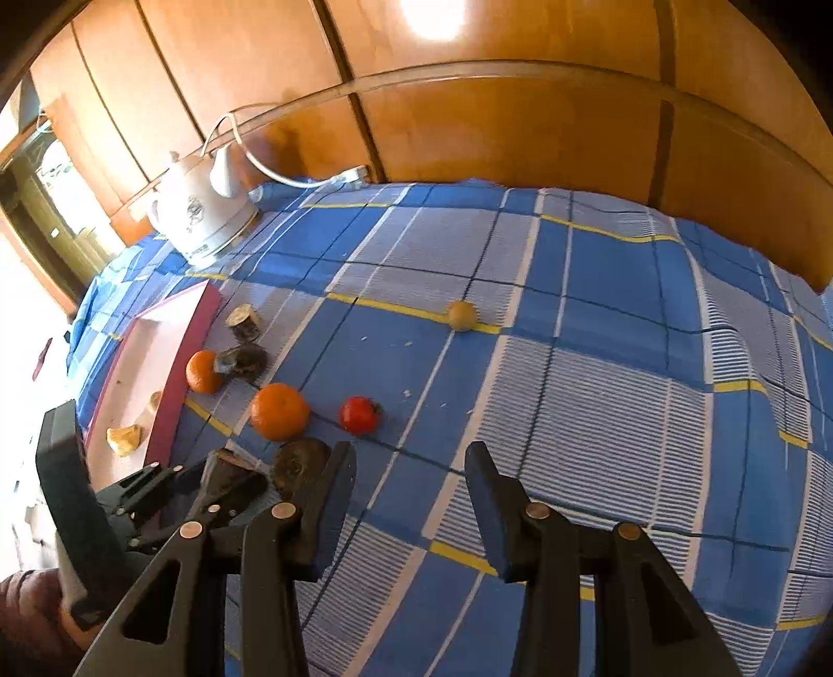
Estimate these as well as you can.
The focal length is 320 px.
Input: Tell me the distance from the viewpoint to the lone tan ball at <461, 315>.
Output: Approximately 0.229 m.
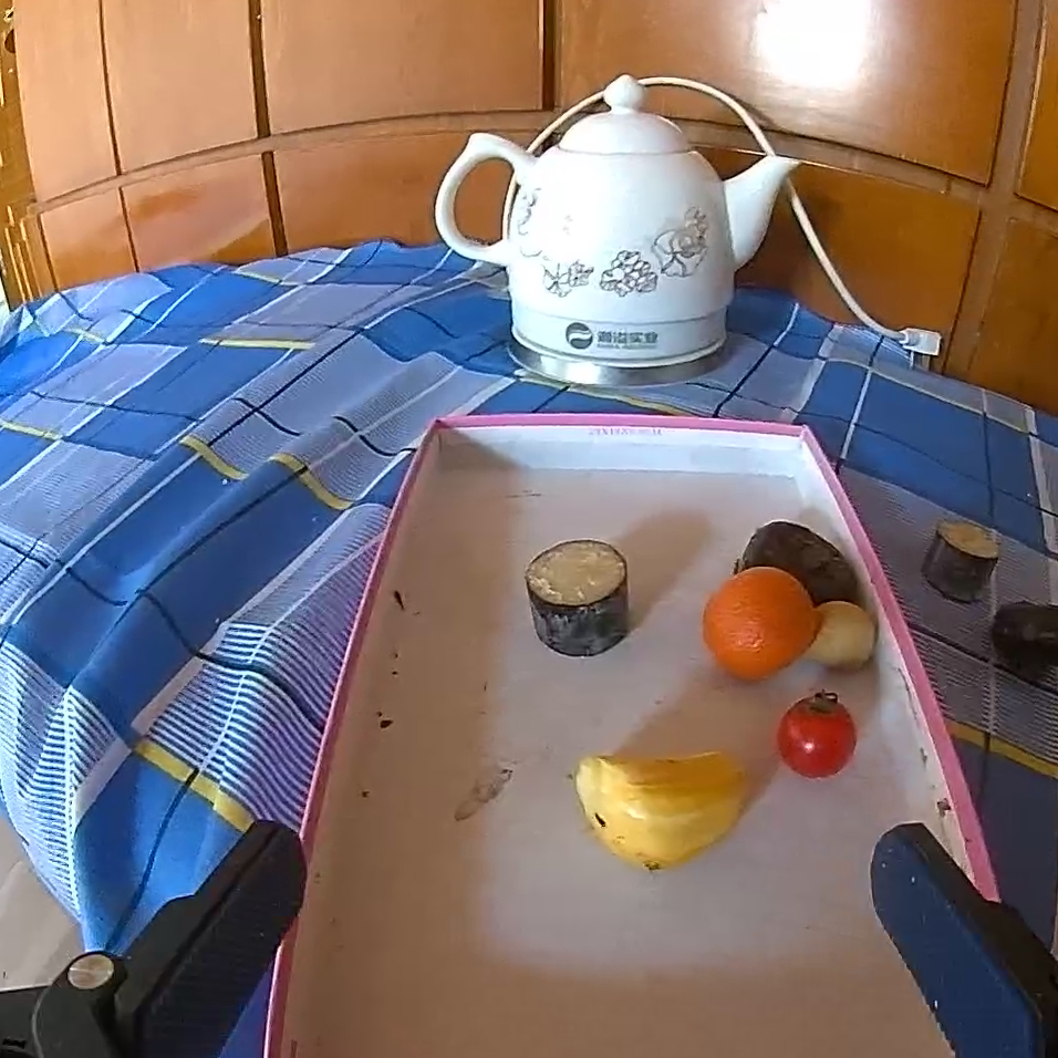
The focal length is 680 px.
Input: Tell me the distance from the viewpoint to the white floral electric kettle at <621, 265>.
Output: Approximately 0.357 m.
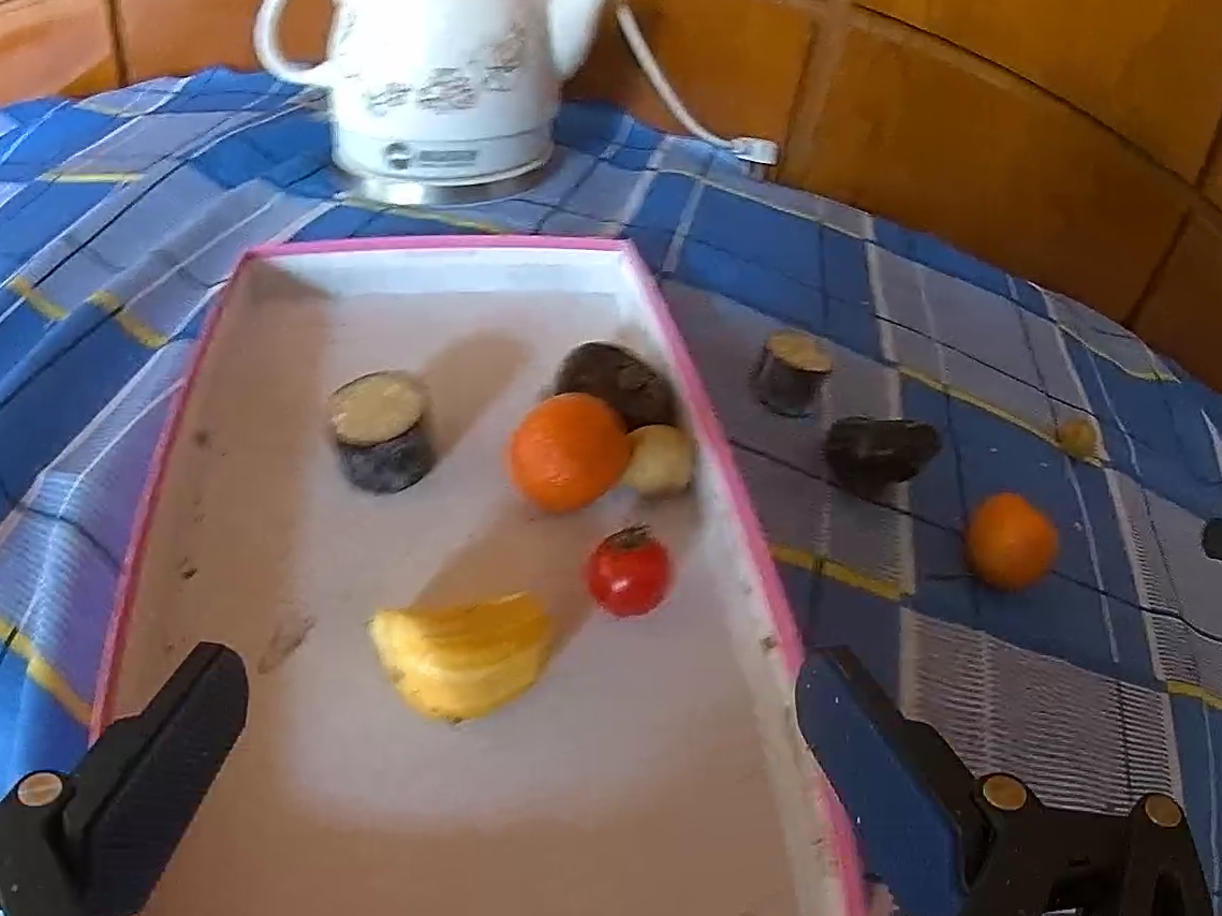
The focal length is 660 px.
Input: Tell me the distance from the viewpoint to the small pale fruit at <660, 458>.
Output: Approximately 0.223 m.
